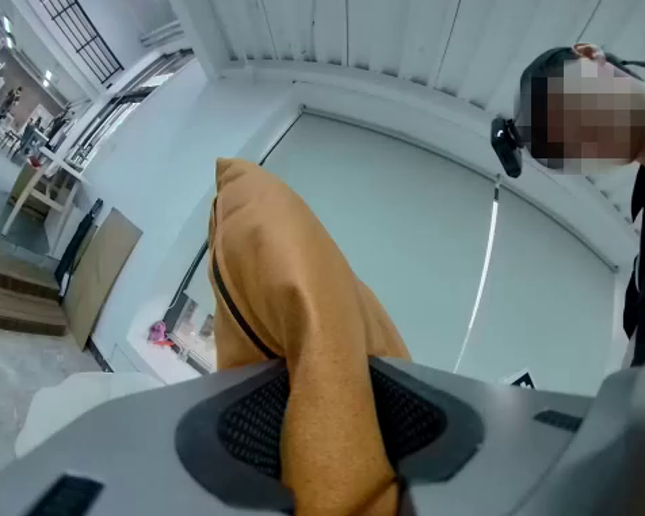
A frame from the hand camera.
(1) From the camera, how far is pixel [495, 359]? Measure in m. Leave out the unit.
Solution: 0.884
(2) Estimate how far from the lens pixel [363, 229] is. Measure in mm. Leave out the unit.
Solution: 1221
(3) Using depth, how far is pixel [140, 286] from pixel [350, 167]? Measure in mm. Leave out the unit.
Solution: 1607
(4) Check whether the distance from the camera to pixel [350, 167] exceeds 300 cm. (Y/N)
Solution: N
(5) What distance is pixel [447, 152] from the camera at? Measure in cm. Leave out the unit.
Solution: 131.7
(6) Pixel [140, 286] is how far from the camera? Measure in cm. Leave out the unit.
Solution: 103.9
